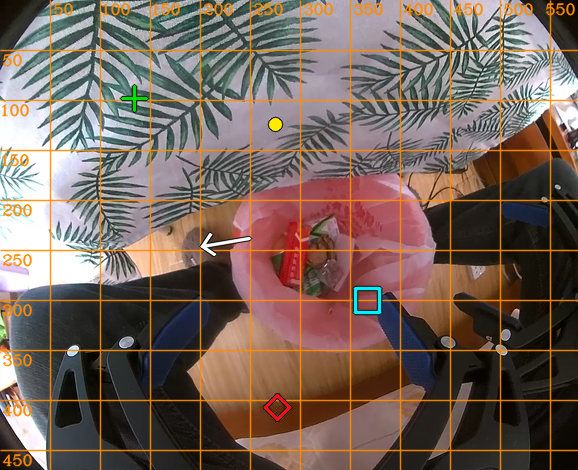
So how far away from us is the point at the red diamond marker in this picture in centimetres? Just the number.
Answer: 53.8
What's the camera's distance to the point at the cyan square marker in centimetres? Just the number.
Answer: 40.9
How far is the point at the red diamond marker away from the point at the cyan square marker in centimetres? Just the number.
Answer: 46.3
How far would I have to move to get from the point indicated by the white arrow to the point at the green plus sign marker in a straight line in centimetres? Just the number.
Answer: 51.2
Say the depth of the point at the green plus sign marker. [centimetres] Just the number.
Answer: 8.8
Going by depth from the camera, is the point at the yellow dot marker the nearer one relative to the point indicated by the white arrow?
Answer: Yes.
